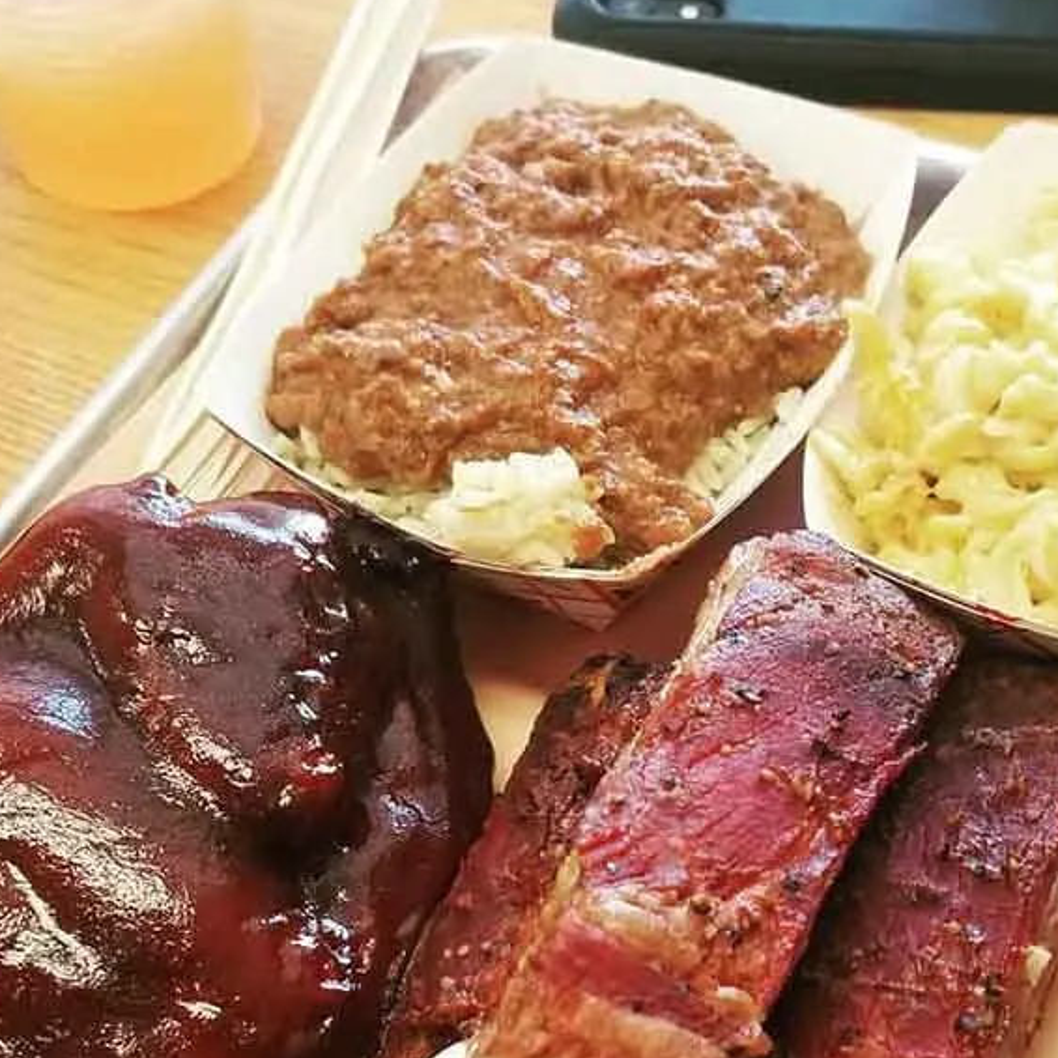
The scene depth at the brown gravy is 0.534 m.
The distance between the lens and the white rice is 0.506 m.
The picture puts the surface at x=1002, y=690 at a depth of 0.478 m.
